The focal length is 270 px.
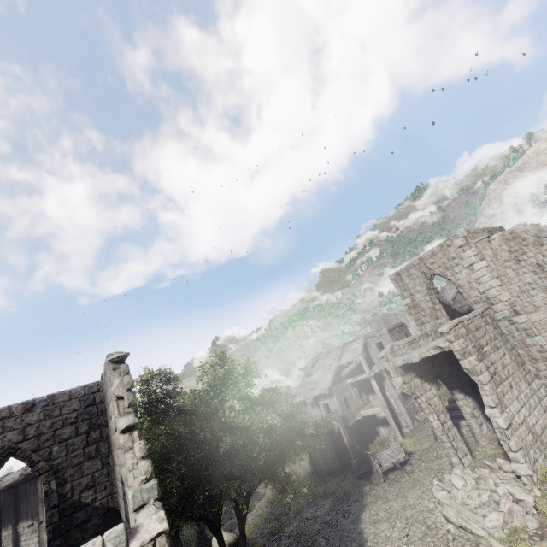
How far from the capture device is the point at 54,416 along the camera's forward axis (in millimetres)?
9281

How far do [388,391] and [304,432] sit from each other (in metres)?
12.6

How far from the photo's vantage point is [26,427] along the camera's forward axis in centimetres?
884

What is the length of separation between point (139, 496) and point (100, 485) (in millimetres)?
4895

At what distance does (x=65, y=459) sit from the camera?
8922 millimetres

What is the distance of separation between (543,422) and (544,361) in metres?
3.04

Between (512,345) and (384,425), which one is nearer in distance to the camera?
(512,345)

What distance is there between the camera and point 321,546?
14.0 meters

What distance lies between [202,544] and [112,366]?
20.1 m

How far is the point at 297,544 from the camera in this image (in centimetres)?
1512

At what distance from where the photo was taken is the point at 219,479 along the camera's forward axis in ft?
35.7

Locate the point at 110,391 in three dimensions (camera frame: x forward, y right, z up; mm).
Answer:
(7543, -4490, -3265)

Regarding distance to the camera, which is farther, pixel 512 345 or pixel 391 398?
pixel 391 398

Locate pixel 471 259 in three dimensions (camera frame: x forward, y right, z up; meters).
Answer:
(16.16, 11.69, 0.83)

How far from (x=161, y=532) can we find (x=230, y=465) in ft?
23.3

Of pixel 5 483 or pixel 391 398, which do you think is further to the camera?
pixel 391 398

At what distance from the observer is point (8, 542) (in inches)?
675

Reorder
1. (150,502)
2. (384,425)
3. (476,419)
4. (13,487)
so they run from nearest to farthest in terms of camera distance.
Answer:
(150,502) → (476,419) → (13,487) → (384,425)

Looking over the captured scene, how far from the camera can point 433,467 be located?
1559cm

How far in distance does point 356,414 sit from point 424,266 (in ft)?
45.9

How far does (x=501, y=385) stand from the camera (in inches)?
507

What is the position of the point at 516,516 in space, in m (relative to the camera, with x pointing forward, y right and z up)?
(9.87, 8.77, -8.77)

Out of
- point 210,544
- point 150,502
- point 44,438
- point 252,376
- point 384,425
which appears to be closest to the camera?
point 150,502
